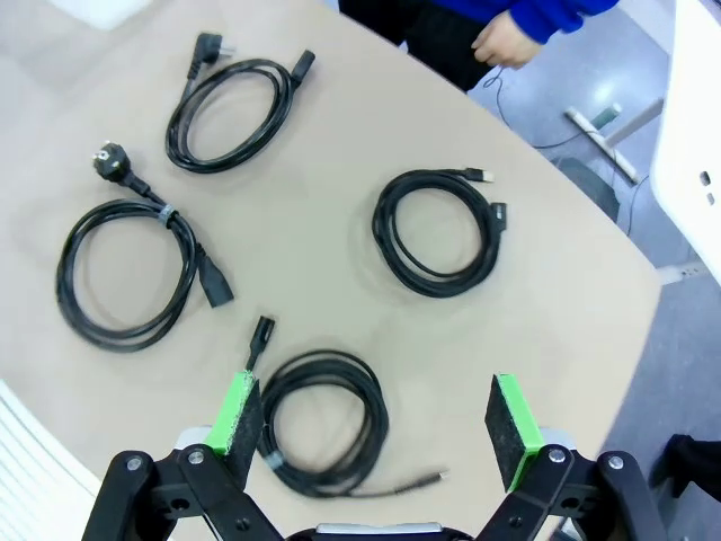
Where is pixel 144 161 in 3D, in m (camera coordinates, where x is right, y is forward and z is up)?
(-0.228, 0.381, 0.123)

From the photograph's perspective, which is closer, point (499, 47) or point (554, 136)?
point (499, 47)

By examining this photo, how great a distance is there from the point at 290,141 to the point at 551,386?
0.390 meters

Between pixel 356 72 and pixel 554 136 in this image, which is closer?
pixel 356 72

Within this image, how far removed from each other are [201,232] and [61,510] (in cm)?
33.5

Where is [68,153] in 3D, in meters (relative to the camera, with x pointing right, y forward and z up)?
(-0.331, 0.366, 0.141)

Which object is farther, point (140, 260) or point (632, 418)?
point (632, 418)

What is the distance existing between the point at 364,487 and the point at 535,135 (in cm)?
164.6

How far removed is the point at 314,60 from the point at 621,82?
2210 mm

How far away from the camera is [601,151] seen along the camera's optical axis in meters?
1.649

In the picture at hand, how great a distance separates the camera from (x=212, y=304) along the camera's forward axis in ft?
1.177

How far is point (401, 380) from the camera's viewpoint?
15.23 inches

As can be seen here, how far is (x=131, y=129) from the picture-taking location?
0.385m

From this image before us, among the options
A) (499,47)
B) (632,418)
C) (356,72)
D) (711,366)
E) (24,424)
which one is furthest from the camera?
(711,366)

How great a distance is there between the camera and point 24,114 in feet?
1.189

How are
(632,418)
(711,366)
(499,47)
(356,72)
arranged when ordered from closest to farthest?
(356,72) < (499,47) < (632,418) < (711,366)

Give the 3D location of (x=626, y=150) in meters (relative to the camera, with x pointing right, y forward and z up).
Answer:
(1.308, 1.663, 0.632)

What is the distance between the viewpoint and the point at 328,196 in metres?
0.409

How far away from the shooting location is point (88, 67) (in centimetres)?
38.9

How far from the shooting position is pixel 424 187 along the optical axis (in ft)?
1.396

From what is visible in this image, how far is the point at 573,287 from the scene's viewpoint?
1.457ft

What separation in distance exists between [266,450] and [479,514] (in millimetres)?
233

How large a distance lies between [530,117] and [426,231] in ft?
4.941
